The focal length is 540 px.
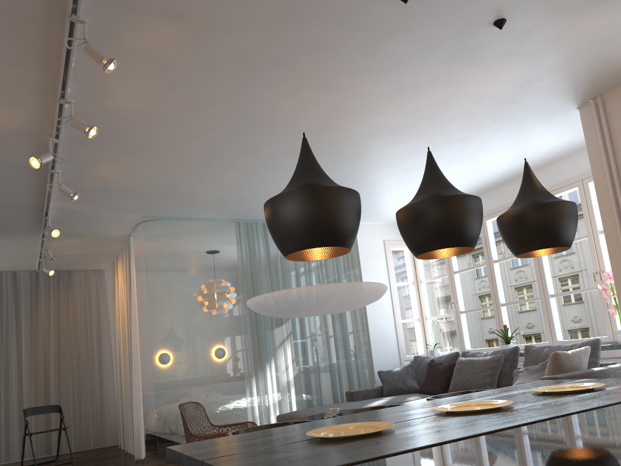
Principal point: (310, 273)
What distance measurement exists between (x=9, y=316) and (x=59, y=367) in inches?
40.5

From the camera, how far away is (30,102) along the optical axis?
342cm

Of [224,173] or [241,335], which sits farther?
[241,335]

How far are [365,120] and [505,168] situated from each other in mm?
2323

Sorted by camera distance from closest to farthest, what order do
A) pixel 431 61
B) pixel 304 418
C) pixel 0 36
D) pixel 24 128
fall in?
pixel 0 36 → pixel 431 61 → pixel 24 128 → pixel 304 418

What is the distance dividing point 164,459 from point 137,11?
4.51 metres

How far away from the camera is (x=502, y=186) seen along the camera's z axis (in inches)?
251

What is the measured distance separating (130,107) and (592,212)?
4435mm

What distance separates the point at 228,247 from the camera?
649cm

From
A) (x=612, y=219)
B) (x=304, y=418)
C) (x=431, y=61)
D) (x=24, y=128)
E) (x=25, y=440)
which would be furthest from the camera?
(x=25, y=440)

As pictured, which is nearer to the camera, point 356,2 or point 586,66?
point 356,2

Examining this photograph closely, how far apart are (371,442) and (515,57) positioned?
9.37 ft

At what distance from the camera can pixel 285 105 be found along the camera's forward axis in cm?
384

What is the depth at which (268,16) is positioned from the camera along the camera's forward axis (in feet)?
9.29

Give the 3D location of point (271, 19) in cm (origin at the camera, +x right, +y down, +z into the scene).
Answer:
(-21, -136, 286)

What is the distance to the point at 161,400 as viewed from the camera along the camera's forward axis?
5.79 metres

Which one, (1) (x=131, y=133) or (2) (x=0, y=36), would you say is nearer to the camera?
(2) (x=0, y=36)

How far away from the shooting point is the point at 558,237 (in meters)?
2.75

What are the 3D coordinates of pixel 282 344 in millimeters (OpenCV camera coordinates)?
(-346, 871, 6582)

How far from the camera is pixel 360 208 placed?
2.21 meters

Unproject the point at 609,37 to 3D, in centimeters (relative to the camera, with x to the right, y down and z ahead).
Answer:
(191, -150, 342)

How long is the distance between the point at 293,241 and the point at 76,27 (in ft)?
5.50

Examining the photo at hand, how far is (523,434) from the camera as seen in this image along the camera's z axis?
1.72 ft
